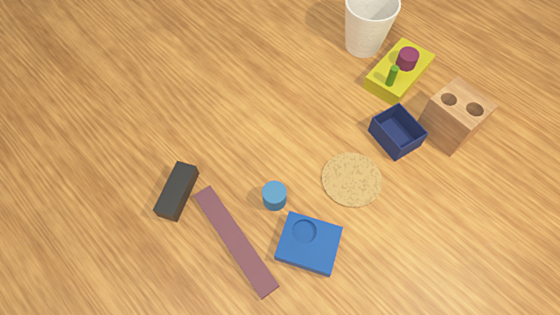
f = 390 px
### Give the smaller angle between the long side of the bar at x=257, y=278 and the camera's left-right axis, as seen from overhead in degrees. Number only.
54

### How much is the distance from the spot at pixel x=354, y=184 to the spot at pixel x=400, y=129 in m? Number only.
0.120

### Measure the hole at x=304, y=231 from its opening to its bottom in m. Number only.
0.006

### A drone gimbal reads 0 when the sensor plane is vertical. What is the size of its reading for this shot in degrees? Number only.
62

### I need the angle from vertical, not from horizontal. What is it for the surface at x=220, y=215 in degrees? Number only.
90

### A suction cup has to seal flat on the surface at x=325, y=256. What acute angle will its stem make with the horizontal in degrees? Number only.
90

